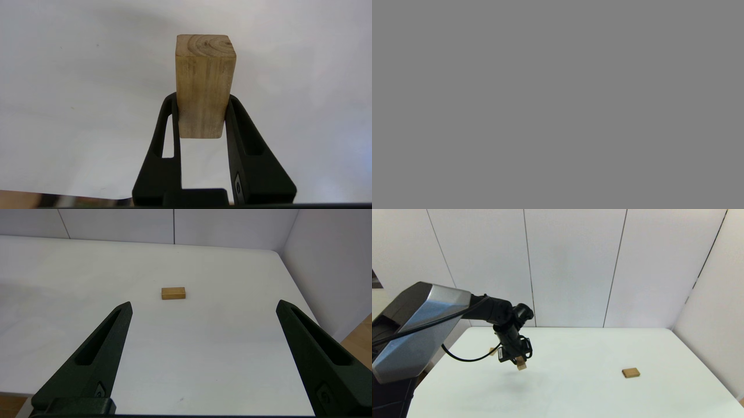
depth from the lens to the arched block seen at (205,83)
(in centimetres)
approximately 9.7 cm

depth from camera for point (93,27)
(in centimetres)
approximately 17.4 cm

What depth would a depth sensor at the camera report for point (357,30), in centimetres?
approximately 21.4 cm

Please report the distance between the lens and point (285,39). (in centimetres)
approximately 20.7 cm

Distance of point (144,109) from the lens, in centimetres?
approximately 22.8 cm

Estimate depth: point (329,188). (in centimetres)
approximately 40.2 cm

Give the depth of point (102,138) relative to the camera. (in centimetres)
approximately 24.2 cm

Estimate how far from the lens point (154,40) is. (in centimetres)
approximately 18.8 cm

